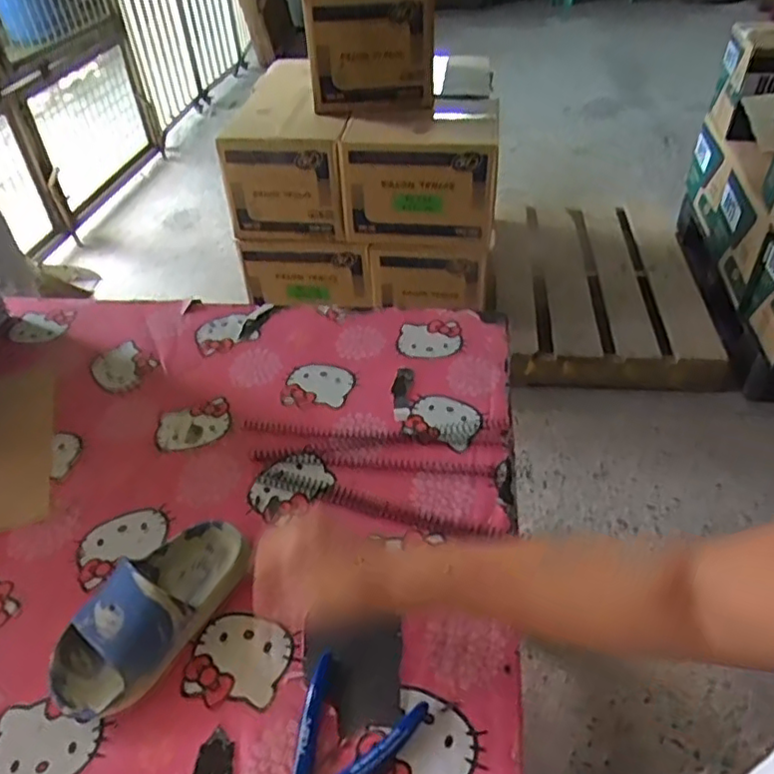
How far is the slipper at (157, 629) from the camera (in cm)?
50.7
